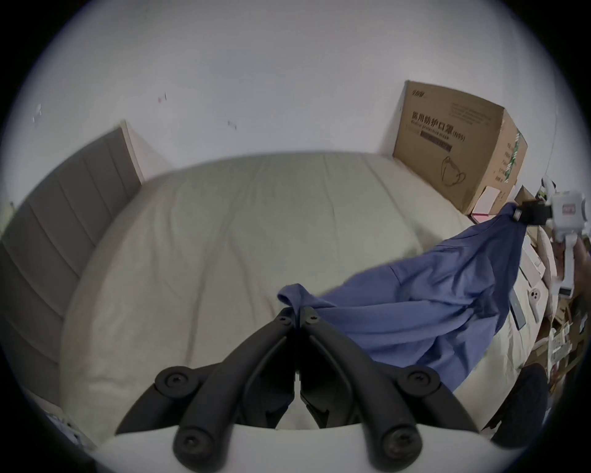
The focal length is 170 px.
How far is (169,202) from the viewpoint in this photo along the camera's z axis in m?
0.523

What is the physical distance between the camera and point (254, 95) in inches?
23.99

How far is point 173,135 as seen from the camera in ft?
2.090

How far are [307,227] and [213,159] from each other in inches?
27.19

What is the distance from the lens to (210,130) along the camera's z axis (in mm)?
680

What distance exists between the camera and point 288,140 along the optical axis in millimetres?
800

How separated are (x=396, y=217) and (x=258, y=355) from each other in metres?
0.513

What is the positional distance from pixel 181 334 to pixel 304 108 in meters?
0.946

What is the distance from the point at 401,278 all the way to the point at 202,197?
61.4cm

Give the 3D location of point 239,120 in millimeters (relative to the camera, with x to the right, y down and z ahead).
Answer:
(-265, -552, 683)

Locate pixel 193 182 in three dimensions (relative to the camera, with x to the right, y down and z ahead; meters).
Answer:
(-0.422, -0.228, 0.622)

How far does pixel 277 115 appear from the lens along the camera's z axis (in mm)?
700

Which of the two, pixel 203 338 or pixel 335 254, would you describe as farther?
pixel 335 254

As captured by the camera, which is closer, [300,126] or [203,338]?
[203,338]

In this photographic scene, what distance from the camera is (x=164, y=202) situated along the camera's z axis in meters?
0.524

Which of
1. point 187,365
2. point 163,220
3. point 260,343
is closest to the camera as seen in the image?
point 260,343

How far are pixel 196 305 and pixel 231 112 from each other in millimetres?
805

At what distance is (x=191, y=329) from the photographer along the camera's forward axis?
244 millimetres

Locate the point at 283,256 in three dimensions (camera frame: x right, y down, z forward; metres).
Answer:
(-0.026, 0.041, 0.360)

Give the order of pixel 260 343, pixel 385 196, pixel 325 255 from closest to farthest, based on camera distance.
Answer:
pixel 260 343, pixel 325 255, pixel 385 196

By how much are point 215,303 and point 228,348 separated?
0.087 metres

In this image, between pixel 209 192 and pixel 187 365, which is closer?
pixel 187 365

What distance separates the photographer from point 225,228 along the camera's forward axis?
0.423 m
